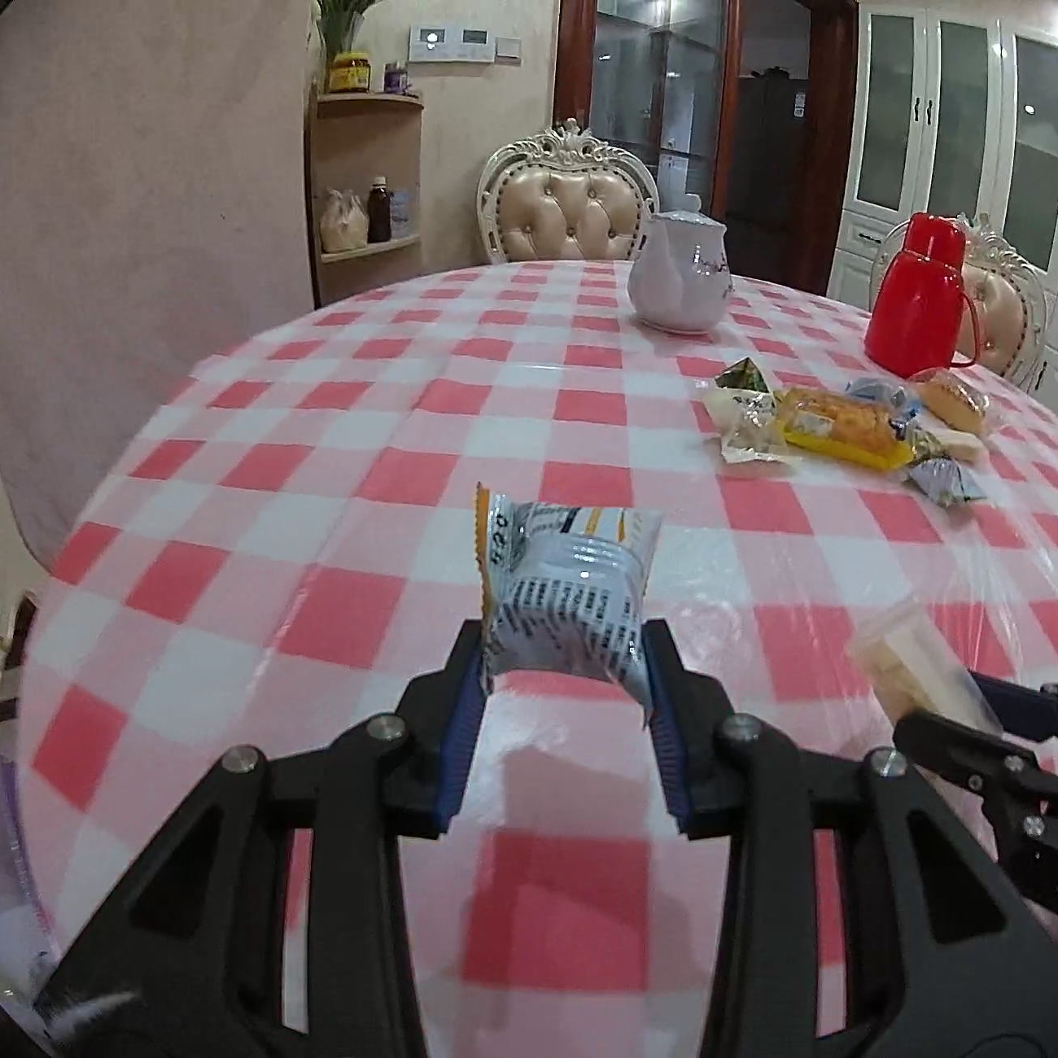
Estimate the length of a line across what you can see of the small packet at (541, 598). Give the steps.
Real span ~ 3.6 cm
Endpoints: (483, 596), (641, 604)
Apparent span = sqrt((641 - 483)**2 + (604 - 596)**2) = 158 px
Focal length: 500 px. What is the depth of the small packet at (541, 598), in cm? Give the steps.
Distance = focal length * real span / apparent span = 500 * 3.6 / 158 = 11.4 cm
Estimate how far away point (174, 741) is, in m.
0.144
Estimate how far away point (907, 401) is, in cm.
39.9
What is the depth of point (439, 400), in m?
0.387
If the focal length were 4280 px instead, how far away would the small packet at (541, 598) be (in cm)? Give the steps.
Distance = focal length * real span / apparent span = 4280 * 3.6 / 158 = 97.5 cm
